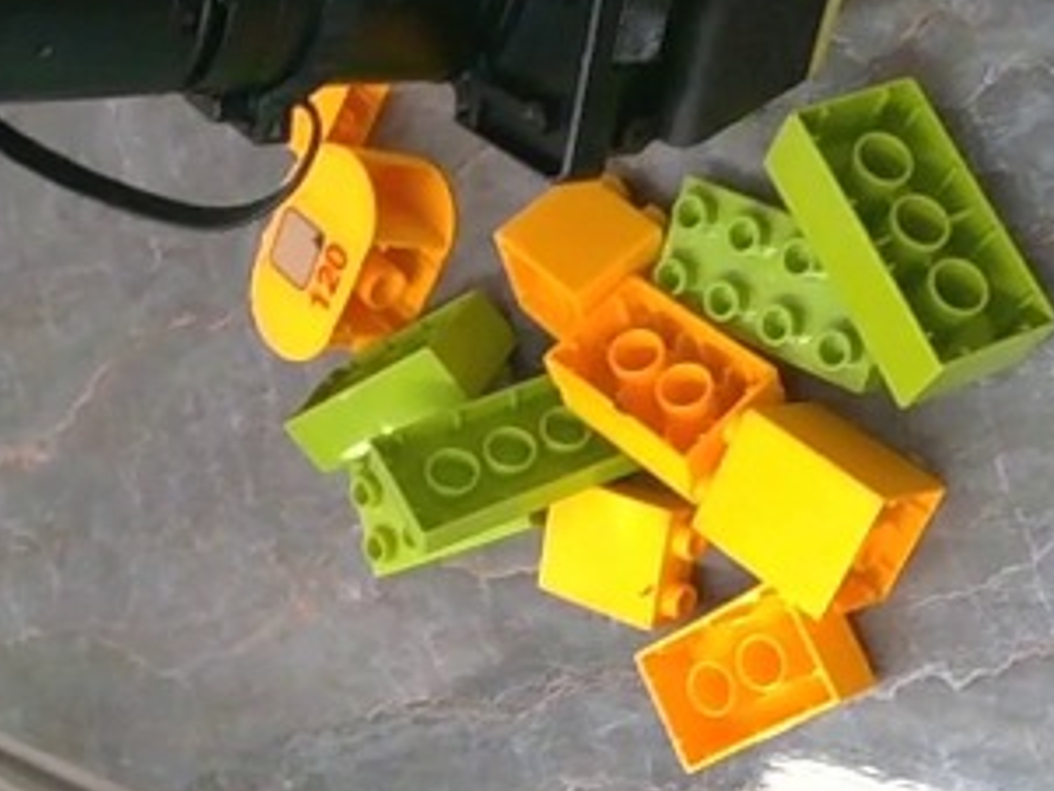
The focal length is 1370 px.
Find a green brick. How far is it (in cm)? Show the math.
Location: (947, 302)
Edges: (830, 102), (985, 372)
Apparent size = sqrt((985 - 830)**2 + (372 - 102)**2) = 311 px
Real size ~ 6.5 cm
Distance = focal length * real size / apparent size = 1370 * 6.5 / 311 = 28.6 cm
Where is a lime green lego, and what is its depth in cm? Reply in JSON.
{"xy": [442, 484], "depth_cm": 33.8}
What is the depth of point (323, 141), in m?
0.397
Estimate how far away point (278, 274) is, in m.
0.390
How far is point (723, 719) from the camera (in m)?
0.327
